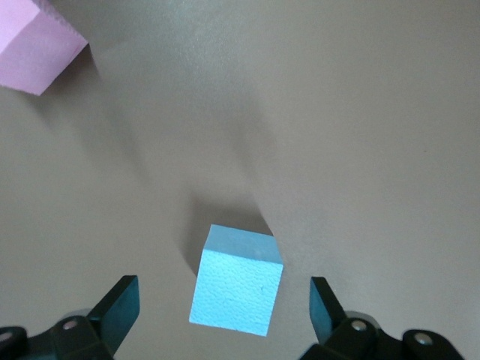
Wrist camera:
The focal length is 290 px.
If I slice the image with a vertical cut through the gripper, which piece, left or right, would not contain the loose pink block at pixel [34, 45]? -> Right.
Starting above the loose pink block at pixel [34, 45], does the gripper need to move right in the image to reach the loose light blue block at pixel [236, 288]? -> Yes.
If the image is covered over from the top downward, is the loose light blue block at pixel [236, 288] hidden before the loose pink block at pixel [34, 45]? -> No.
